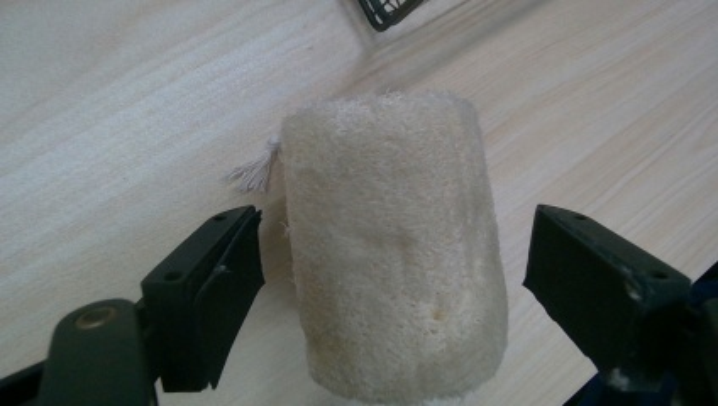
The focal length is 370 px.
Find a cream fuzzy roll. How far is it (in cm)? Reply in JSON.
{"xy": [400, 274], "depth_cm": 8.9}
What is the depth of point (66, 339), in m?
0.057
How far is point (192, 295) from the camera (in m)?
0.065
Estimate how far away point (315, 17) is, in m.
0.135
